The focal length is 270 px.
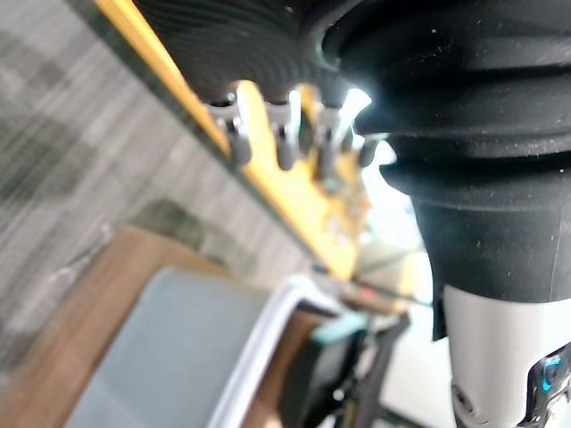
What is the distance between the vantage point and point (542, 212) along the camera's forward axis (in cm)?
6.1

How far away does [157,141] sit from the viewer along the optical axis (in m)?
0.636

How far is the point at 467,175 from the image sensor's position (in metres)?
0.058

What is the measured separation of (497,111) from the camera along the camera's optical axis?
5.4cm

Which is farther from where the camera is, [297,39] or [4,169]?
[4,169]

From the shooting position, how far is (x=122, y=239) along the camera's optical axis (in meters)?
0.563

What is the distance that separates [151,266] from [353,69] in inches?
21.61

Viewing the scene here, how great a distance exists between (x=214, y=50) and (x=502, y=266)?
9.6 centimetres

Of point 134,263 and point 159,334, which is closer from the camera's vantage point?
point 159,334

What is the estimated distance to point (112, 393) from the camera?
408mm

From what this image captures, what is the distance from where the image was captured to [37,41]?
0.435 m

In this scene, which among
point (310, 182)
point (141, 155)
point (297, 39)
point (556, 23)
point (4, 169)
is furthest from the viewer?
point (310, 182)

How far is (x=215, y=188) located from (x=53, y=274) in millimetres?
420

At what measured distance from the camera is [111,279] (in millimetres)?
516

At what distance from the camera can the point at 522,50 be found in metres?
0.045

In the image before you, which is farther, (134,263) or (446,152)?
(134,263)

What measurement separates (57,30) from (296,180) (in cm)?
56.0

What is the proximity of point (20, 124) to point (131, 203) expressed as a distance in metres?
0.226

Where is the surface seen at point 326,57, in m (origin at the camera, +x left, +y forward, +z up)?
(-0.008, 0.070, 0.043)

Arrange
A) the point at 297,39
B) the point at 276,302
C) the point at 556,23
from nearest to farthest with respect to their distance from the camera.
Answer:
the point at 556,23, the point at 297,39, the point at 276,302

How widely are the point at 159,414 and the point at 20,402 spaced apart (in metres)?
0.309

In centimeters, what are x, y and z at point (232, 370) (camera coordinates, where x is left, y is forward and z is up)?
(7.9, 33.8, -18.3)

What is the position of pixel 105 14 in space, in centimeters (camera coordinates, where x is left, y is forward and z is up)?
(35.8, 50.5, 39.0)
